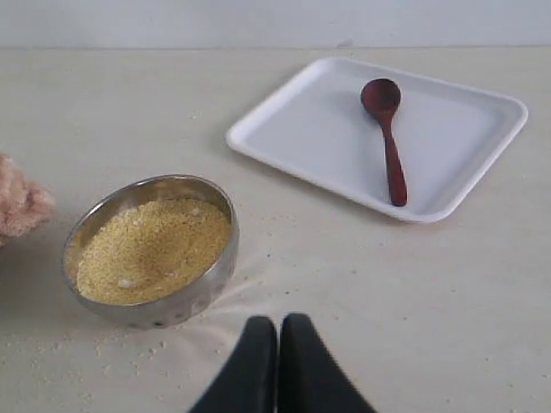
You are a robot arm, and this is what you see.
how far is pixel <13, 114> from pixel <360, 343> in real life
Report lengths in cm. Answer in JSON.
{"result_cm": 57.5}

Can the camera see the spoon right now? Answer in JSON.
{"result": true}

